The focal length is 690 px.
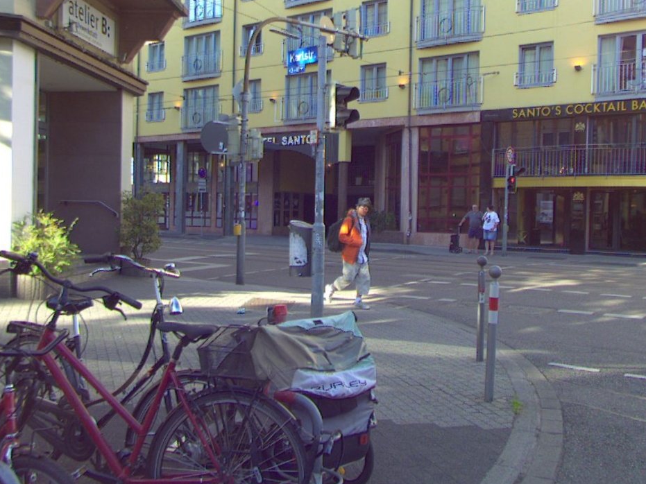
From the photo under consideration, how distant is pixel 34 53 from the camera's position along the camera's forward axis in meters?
8.98

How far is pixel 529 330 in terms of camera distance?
870 centimetres

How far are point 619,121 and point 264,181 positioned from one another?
18490mm

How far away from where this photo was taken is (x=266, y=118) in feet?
109

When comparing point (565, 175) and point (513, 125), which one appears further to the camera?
point (513, 125)

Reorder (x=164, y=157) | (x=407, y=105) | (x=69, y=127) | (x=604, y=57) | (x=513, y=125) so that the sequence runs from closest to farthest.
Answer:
(x=69, y=127), (x=604, y=57), (x=513, y=125), (x=407, y=105), (x=164, y=157)

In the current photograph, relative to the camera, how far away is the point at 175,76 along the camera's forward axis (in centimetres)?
3676

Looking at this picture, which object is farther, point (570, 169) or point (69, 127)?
point (570, 169)

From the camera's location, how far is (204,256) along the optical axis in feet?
64.9

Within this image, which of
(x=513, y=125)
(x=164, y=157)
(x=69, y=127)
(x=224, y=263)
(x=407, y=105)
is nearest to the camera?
(x=69, y=127)

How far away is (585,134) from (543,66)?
3.04m

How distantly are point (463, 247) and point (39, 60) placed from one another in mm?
19748

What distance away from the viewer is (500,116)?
26.9 meters

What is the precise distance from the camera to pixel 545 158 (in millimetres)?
27927

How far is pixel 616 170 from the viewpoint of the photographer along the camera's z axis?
24.7 m

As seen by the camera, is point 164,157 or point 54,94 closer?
point 54,94

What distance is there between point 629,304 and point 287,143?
76.4ft

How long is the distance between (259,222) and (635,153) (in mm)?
19541

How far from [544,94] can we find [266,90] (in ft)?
43.8

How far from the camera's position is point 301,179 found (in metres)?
39.1

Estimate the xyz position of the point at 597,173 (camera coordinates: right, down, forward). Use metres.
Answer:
(9.51, -2.32, 24.41)

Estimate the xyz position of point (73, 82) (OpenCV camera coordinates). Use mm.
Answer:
(-4212, -2596, 11330)

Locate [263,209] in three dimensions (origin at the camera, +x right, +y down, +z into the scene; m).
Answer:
(-3.27, -1.72, 37.30)
